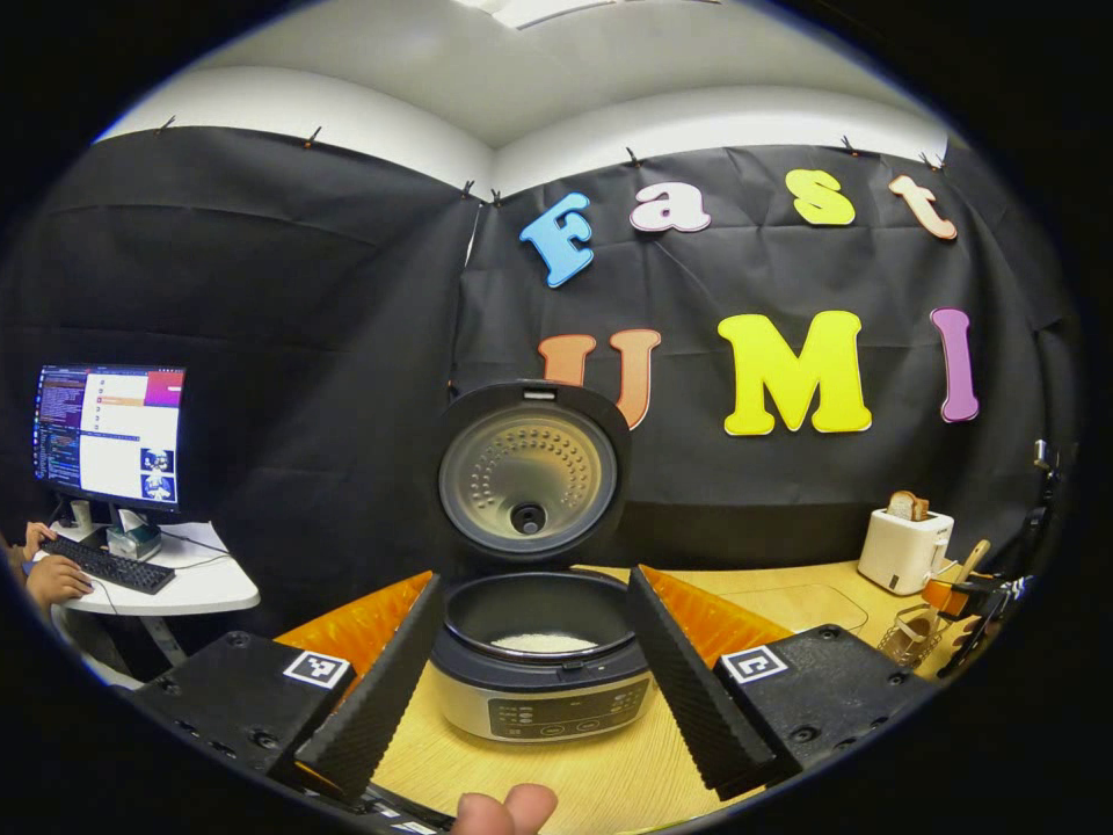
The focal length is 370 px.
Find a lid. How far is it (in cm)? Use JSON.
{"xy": [535, 433], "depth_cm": 35.7}
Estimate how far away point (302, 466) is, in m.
0.73
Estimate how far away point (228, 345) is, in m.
0.58
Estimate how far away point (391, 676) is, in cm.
7.1
